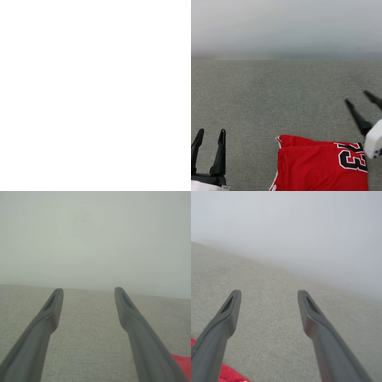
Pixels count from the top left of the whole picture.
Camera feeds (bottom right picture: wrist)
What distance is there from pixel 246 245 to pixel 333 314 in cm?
53.1

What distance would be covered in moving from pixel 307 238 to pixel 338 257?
0.135 metres

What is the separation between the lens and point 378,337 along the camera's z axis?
313 mm

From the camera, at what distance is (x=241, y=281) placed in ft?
1.244

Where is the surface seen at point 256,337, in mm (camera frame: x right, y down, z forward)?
(-56, 96, 262)

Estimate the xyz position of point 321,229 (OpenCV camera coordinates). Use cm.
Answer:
(12.3, -20.3, 52.8)

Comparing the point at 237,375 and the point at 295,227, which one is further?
the point at 295,227

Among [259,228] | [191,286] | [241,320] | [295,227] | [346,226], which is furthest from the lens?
[259,228]

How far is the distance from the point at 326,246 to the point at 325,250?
1.8 centimetres

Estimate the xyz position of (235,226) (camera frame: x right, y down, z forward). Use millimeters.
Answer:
(-239, -285, 645)

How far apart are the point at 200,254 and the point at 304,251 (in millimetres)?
398

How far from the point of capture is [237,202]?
0.574 metres

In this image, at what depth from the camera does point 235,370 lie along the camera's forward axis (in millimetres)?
211

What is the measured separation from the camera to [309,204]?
494 mm

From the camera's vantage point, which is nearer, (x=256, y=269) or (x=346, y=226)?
(x=256, y=269)

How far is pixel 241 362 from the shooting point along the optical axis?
0.743 feet

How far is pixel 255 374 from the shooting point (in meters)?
0.218

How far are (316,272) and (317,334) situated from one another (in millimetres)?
567

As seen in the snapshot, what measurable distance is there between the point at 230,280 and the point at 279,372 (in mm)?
254

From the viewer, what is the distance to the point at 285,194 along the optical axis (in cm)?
50.1

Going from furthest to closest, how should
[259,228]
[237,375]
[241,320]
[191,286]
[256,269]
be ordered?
1. [259,228]
2. [256,269]
3. [191,286]
4. [241,320]
5. [237,375]

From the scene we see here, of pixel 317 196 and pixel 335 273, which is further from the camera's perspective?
pixel 335 273

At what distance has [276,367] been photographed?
0.230 metres
